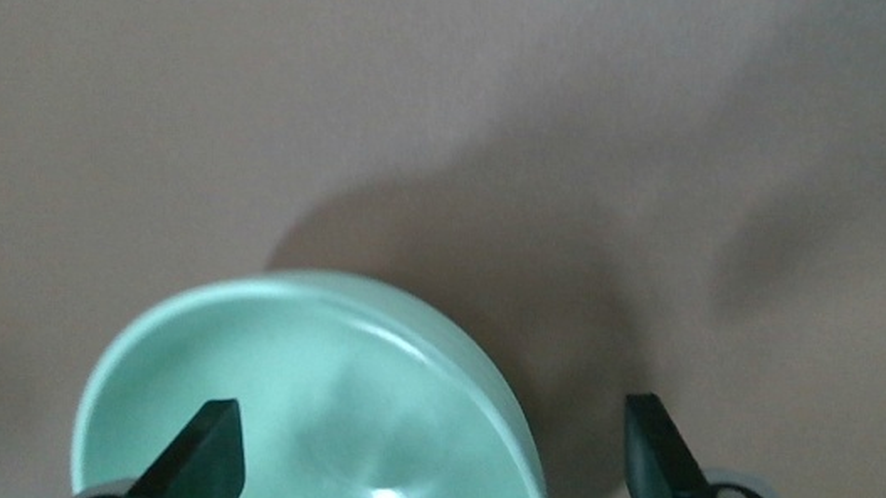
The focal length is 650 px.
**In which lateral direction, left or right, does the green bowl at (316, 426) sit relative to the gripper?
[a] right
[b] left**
b

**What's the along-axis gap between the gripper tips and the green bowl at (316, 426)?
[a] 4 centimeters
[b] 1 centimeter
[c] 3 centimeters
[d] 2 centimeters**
a

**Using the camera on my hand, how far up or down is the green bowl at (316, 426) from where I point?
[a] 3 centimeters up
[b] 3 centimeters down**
b

